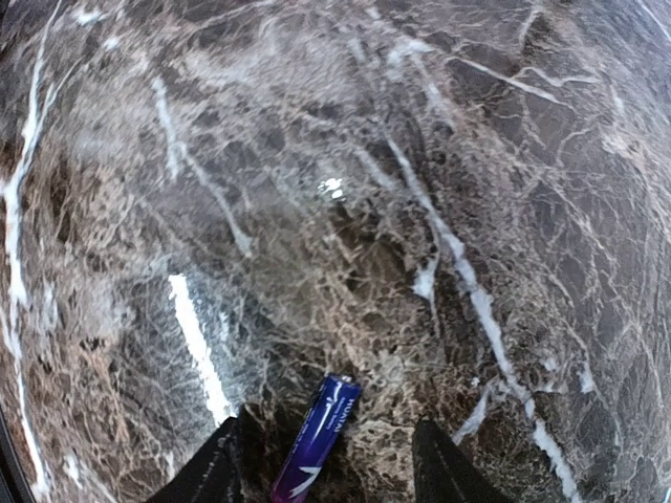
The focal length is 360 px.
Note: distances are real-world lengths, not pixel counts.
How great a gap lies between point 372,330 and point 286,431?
0.130 ft

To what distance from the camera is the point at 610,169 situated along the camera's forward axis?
110 mm

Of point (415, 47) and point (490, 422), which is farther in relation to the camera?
point (415, 47)

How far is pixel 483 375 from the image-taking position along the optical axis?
0.099 m

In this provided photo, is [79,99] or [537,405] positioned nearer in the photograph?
[537,405]

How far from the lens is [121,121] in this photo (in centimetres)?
11.5

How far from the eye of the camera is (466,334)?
0.101m

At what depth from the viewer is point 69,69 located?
12.2cm

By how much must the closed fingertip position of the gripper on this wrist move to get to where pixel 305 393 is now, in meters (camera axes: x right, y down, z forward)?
(-0.006, -0.011, 0.005)

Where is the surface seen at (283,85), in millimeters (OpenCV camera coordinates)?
(-15, -58, 116)

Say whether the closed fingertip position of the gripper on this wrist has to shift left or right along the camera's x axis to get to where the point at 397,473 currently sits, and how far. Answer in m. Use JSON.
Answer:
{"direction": "right", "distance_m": 0.022}

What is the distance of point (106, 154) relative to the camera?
11.3 centimetres

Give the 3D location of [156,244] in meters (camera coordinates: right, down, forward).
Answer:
(-0.054, -0.003, 0.107)

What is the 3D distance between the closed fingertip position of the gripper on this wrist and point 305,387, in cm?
1.5

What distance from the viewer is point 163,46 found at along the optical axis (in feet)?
0.398

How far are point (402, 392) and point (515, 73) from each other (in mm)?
125

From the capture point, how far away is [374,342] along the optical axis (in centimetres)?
10.1

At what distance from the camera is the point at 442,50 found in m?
0.118

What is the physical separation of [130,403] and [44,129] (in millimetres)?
119

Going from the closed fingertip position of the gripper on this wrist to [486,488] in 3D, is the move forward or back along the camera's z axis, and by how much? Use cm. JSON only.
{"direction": "back", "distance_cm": 3.7}

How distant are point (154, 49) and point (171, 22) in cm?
1.6

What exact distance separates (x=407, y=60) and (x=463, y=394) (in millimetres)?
116

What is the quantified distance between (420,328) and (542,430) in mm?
58

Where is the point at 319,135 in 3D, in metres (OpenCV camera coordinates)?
(-0.002, -0.038, 0.112)

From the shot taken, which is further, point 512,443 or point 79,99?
point 79,99
